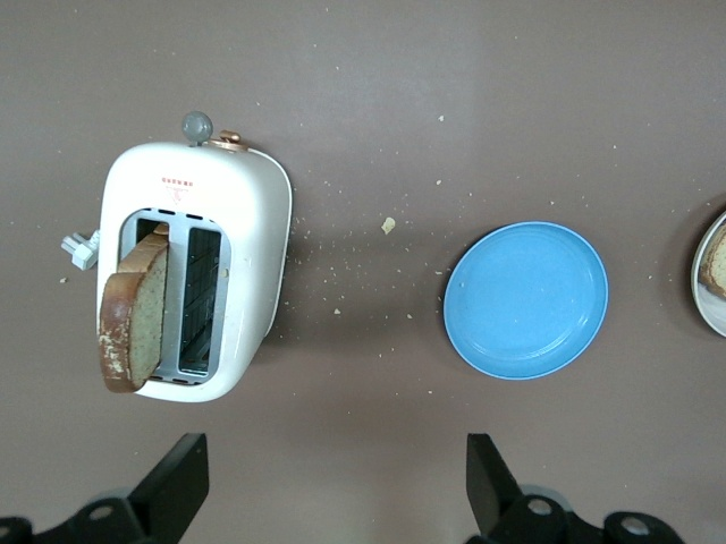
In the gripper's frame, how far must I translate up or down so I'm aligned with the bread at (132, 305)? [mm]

Move 31 millimeters up.

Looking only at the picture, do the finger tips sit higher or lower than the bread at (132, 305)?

In the picture, the finger tips appear lower than the bread at (132, 305).

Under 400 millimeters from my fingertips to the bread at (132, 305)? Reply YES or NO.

YES

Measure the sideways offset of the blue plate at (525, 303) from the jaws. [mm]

I'd say 206 millimeters right.

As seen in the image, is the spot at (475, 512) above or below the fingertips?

In the image, the spot at (475, 512) is below the fingertips.

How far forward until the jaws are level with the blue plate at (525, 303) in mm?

Approx. 379 millimeters.

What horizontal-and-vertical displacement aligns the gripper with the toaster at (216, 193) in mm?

Move 106 millimeters left and 111 millimeters up.

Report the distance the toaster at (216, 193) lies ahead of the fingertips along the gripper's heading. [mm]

Approximately 185 millimeters.

